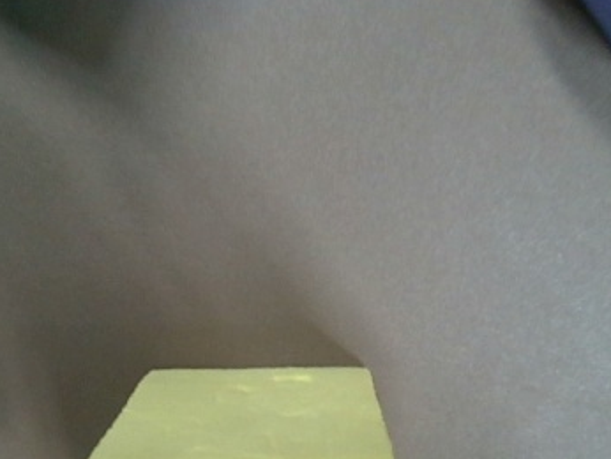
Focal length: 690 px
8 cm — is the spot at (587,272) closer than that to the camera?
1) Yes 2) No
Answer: 2)
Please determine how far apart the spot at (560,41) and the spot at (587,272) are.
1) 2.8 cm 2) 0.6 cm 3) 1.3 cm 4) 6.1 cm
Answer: 4)
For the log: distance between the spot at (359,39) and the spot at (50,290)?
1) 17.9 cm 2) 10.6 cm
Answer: 2)
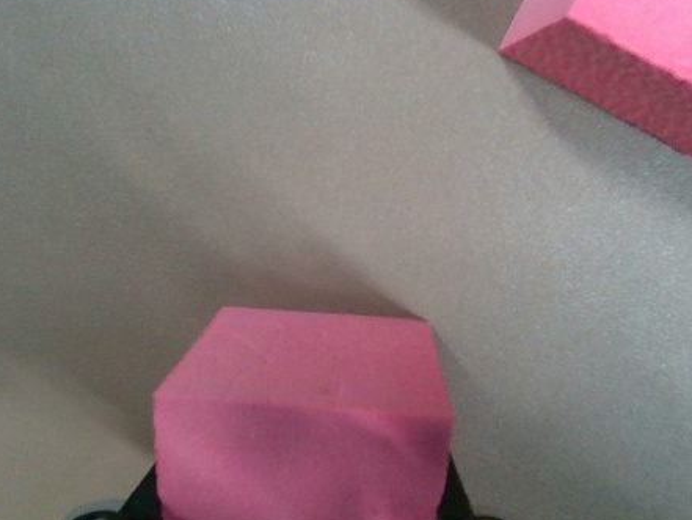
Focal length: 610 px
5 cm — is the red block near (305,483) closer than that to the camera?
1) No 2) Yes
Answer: 1)
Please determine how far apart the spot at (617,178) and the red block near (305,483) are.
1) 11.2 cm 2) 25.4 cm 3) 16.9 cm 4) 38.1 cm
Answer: 1)
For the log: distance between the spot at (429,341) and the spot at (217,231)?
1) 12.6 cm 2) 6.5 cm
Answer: 2)
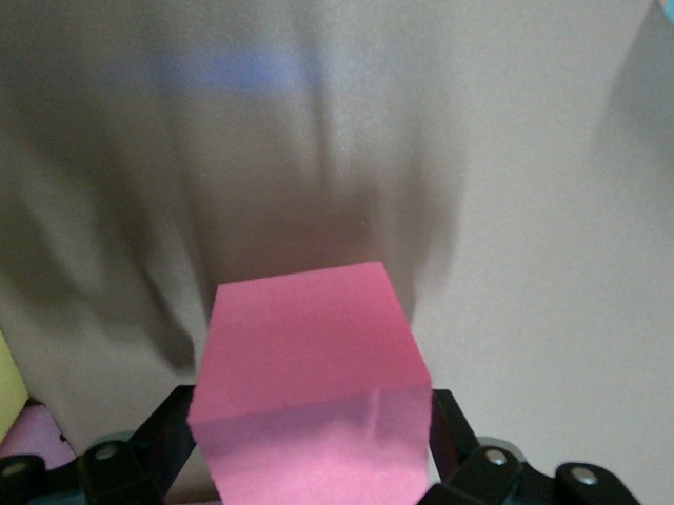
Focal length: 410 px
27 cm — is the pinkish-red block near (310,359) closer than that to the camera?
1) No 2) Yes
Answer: 2)
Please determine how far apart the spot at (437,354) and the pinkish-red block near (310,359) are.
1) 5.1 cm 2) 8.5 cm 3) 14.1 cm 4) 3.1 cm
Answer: 2)
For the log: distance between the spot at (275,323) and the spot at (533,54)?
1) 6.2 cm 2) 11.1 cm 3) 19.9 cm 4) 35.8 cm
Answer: 2)
